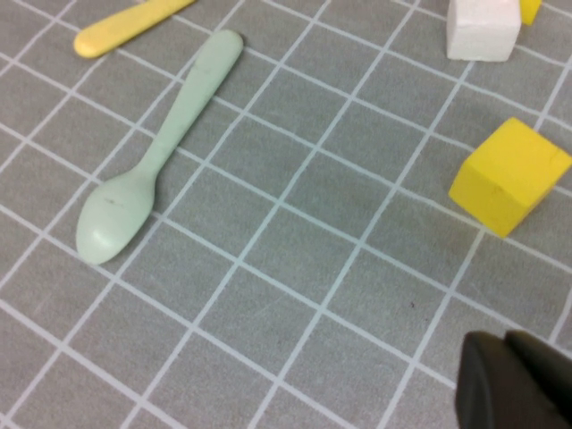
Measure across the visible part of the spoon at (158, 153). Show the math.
Real size ≈ 15.5 cm
Opposite edges: (80, 258), (242, 42)
Apparent size = √((242 - 80)² + (258 - 42)²) = 270 px
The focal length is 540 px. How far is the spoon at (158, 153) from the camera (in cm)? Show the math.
Depth = focal length × real size / apparent size = 540 × 15.5 / 270 = 31.0 cm
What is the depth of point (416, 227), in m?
0.277
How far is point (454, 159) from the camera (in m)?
0.293
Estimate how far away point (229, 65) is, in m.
0.317
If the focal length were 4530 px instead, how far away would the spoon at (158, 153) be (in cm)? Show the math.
Depth = focal length × real size / apparent size = 4530 × 15.5 / 270 = 260.1 cm
